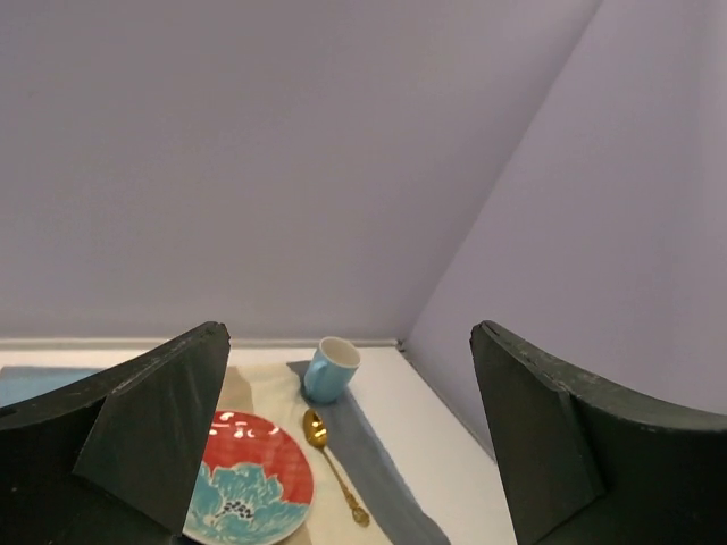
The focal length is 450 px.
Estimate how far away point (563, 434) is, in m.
0.08
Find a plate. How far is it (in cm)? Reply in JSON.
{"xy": [253, 488], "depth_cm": 58.7}
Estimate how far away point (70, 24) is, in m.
0.49
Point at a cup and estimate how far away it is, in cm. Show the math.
Location: (336, 358)
Edge pixels: (317, 401), (345, 340)
Size in pixels = √((345 − 317)² + (401 − 340)²) = 67 px
Actual size ≈ 12.1 cm
Distance = focal length × actual size / size in pixels = 450 × 12.1 / 67 = 81.3 cm
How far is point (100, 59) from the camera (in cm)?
51.6
